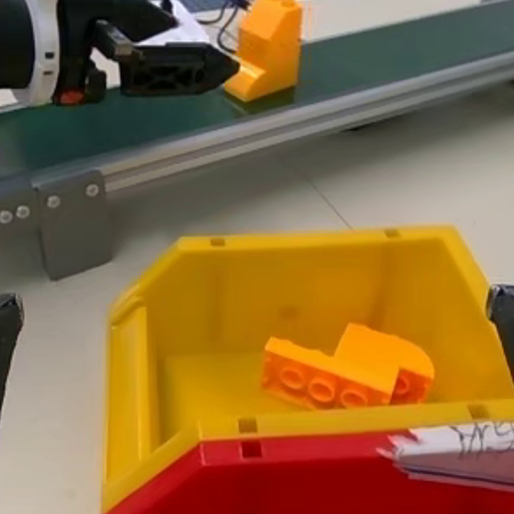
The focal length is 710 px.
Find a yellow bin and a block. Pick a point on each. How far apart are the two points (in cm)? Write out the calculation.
Yellow bin: at (194, 324), depth ≈ 37.3 cm
Block: at (269, 54), depth ≈ 45.8 cm
Offset in the image plane ≈ 17.4 cm
Depth offset = 45.8 − 37.3 = 8.5 cm
Straight-line distance = √(offset in the image plane² + depth offset²) = √(17.4² + 8.5²) = 19.4 cm
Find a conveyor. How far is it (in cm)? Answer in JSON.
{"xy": [16, 173], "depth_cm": 38.9}
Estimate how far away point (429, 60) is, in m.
0.543
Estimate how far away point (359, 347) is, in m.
0.343
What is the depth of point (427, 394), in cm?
34.7
